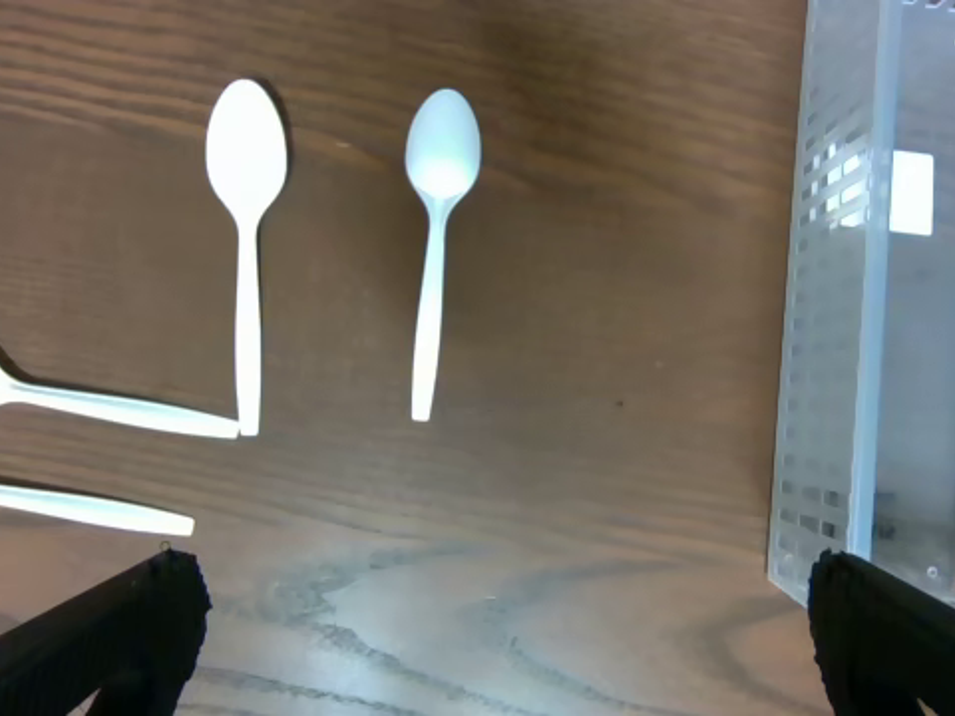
Operator: Tell me the along-axis distance from the gripper's tips to the container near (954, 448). Answer in a sentence.
Robot: The container is 216 mm ahead.
Operator: what sideways move puts the gripper in line with the container? Tell me briefly.
Robot: Roughly 242 mm to the right.
